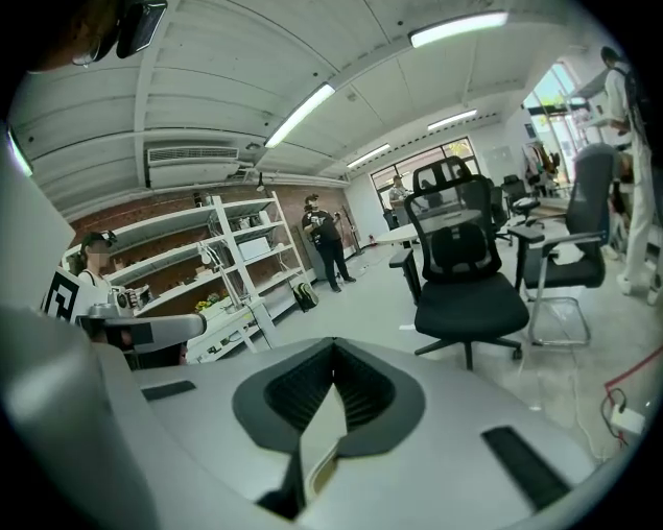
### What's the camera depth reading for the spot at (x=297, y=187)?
3.83 m

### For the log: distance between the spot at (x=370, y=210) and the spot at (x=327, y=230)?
3.33 m

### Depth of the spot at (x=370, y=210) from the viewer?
5.21 m

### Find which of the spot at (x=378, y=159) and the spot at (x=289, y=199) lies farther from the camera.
the spot at (x=378, y=159)

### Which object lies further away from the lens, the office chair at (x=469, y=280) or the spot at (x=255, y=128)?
the spot at (x=255, y=128)

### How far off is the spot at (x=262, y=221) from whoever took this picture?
2.33 m

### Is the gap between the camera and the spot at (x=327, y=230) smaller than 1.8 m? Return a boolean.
false

